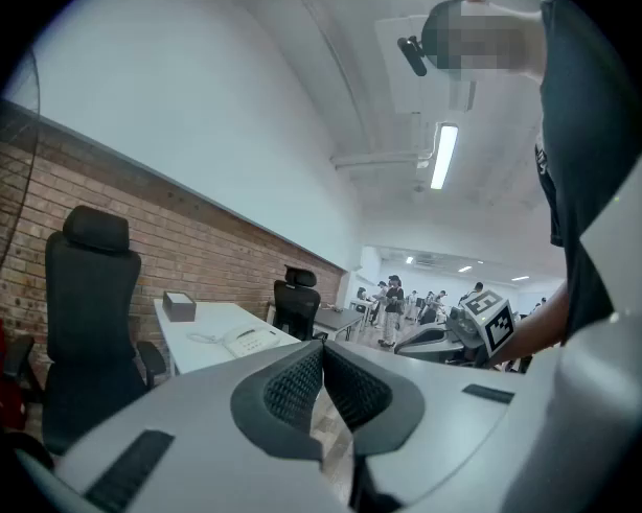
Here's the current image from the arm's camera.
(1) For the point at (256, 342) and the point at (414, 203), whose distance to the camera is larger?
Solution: the point at (414, 203)
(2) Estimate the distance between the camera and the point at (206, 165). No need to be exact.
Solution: about 0.8 metres
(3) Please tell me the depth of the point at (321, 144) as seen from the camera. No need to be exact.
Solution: about 2.0 metres
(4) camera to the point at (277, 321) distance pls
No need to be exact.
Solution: about 1.5 metres
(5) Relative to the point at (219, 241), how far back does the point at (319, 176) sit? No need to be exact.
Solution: about 0.9 metres
